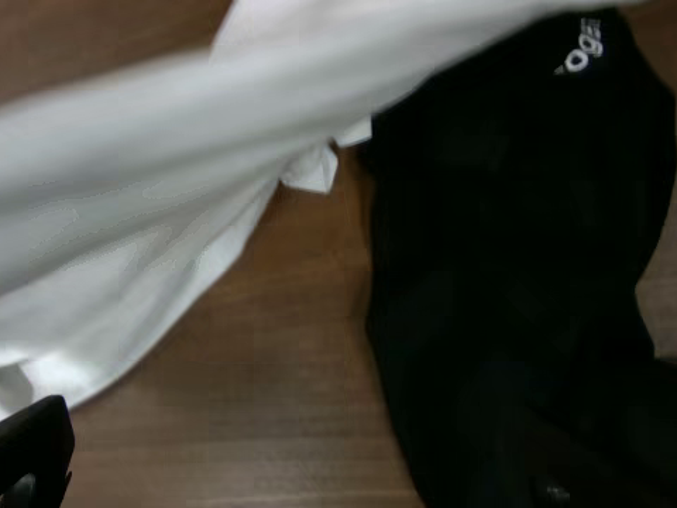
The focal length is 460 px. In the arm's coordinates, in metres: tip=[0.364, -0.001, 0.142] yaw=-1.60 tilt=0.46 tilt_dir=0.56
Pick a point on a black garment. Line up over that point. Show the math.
Black garment: pixel (519, 157)
Going straight down, the gripper lands at: (370, 308)
Error right in the picture ≈ 0.066 m
Error up in the picture ≈ 0.072 m
Picture right, in the arm's axes = (cos(yaw), sin(yaw)) = (cos(-1.60), sin(-1.60)) = (-0.029, -1.000)
Picture up, in the arm's axes = (-sin(yaw), cos(yaw)) = (1.000, -0.029)
Move = error right · picture right + error up · picture up = 0.066 · (-0.029, -1.000) + 0.072 · (1.000, -0.029) = (0.070, -0.068) m
New position = tip + move = (0.364, -0.001) + (0.070, -0.068) = (0.434, -0.069) m
Length of the move = √(0.070² + (-0.068)²) = 0.098 m
Already lined up (within 0.02 m)? 0.098 ≥ 0.02, so no
